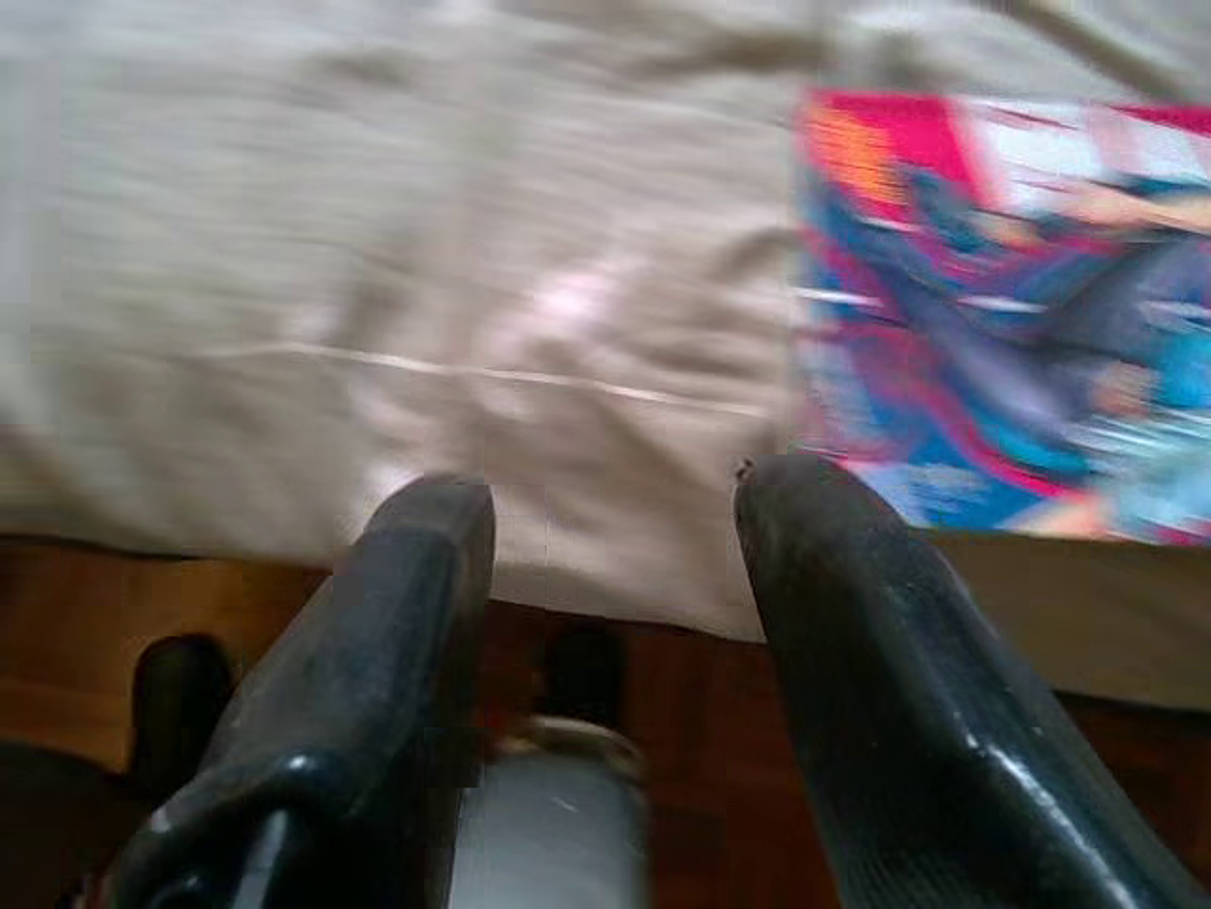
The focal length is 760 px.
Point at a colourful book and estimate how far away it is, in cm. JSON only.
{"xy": [1003, 313], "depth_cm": 23.5}
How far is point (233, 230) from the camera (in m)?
0.252
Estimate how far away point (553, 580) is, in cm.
26.8
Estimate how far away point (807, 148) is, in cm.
24.7
